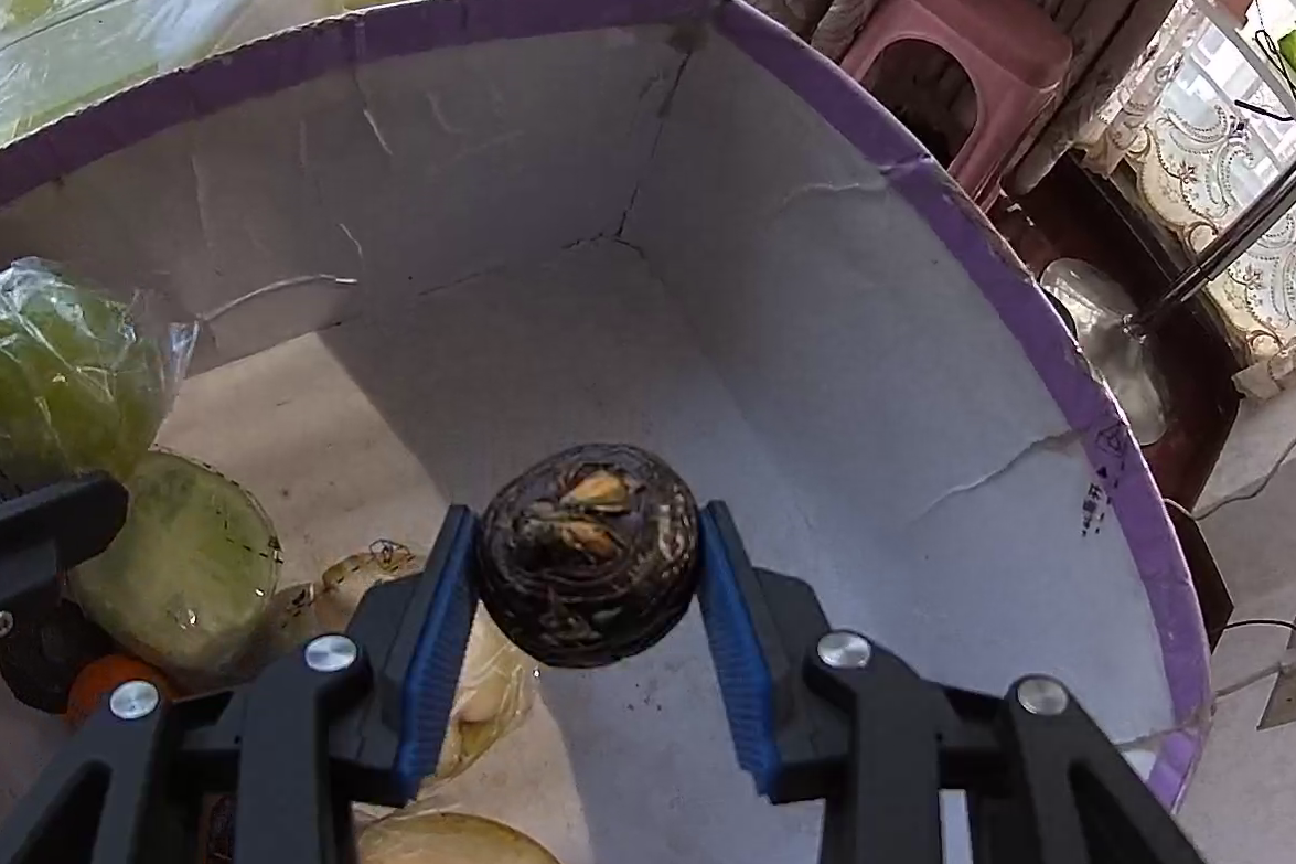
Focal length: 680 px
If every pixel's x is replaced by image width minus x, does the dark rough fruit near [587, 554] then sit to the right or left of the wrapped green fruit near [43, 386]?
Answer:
left
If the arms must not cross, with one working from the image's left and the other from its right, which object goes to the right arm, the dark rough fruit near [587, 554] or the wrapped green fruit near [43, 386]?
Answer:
the dark rough fruit
